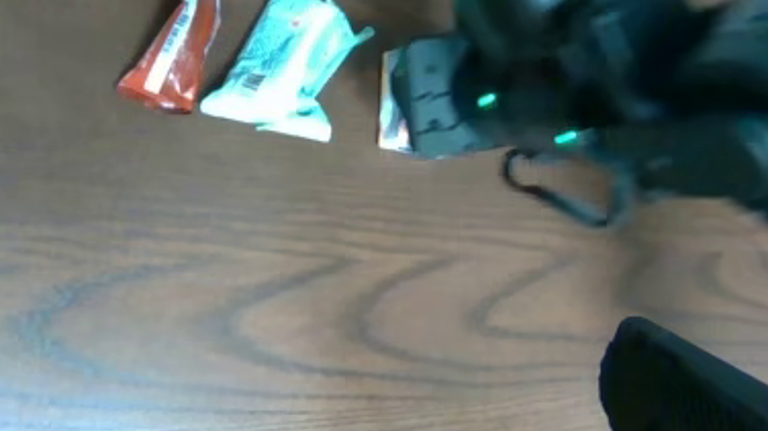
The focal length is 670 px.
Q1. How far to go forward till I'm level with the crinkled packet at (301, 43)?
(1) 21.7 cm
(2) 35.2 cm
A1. 2

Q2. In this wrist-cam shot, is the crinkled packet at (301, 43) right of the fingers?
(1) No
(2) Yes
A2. 2

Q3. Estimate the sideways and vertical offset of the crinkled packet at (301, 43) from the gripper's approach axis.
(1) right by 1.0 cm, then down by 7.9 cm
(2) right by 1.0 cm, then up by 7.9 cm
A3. 1

